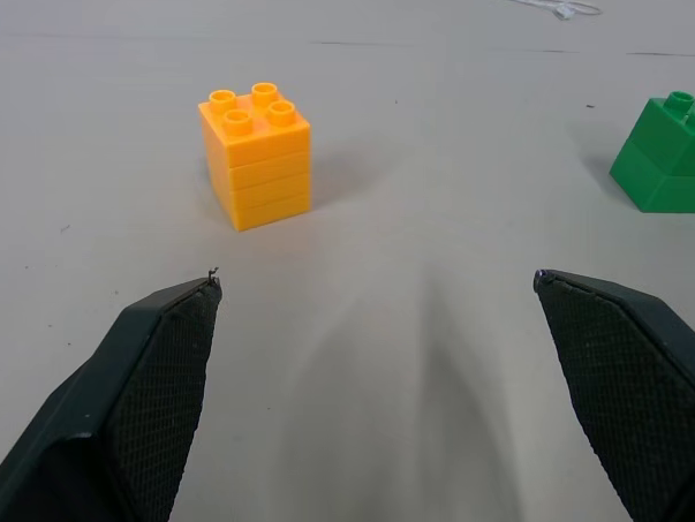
How much is the distance from the surface at <671, 161> to the surface at <632, 511> in centimeters? A rough figure will do. Number only. -> 17
Length of the straight line joining the surface at <418, 270> and the surface at <625, 349> in centimeters? A rough figure will do. Number only. -> 10
Which is at a greater distance from the camera, the surface at <320, 182> or the surface at <418, 270>? -> surface at <320, 182>
Find the distance between the surface at <371, 265> and the camera. (in centimeters) A rough figure will do. Number only. -> 17
camera to the surface at <632, 511> distance pls
(in centimeters) A rough figure will do. Number only. -> 7
Give me the depth of the surface at <258, 255>. (in centimeters) A rough figure will do. Number only. -> 17
From the camera, how far is the surface at <671, 161> in centimeters? A rough figure will do. Number only. -> 18
